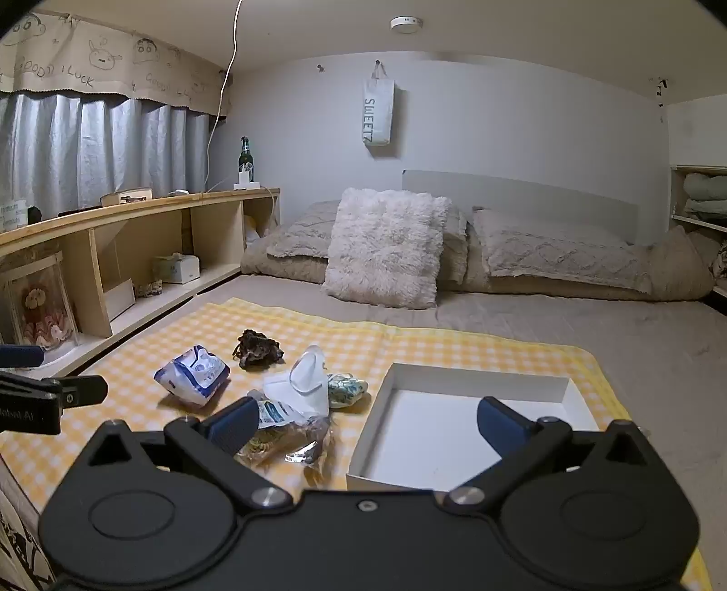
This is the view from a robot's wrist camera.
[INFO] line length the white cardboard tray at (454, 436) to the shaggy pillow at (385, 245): 25 inches.
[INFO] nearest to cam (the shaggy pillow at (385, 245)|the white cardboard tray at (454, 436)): The white cardboard tray.
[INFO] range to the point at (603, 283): 39 inches.
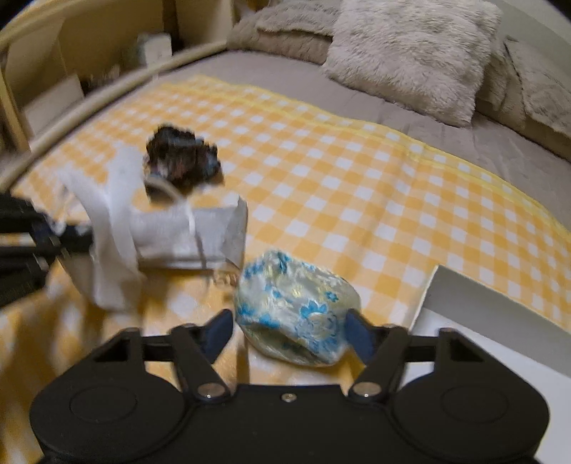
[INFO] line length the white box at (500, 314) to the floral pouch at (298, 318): 6 inches.
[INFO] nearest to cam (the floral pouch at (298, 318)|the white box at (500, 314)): The floral pouch.
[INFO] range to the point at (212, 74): 19 inches.
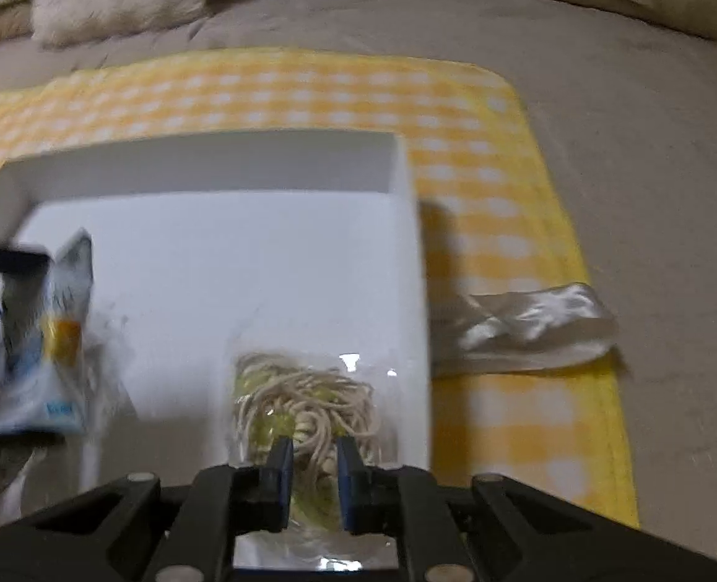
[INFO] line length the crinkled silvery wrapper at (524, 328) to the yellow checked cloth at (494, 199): 5 inches.
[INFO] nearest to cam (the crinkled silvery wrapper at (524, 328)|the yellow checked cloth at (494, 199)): The crinkled silvery wrapper.
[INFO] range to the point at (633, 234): 12 inches.
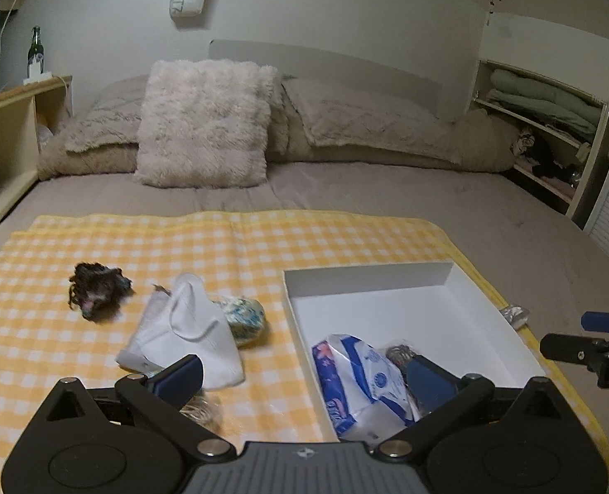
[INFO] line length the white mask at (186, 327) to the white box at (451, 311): 16 inches.
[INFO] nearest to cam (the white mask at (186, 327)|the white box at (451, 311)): The white mask.
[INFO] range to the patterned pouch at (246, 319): 14 inches.
